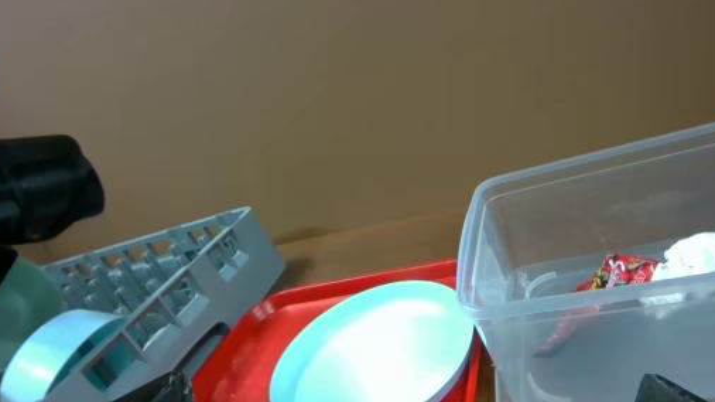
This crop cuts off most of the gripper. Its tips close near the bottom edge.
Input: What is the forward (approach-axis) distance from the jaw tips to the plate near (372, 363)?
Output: That'd be 24.2 cm.
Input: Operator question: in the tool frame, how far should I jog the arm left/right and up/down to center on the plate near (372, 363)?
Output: Go 3.8 cm left and 20.3 cm down.
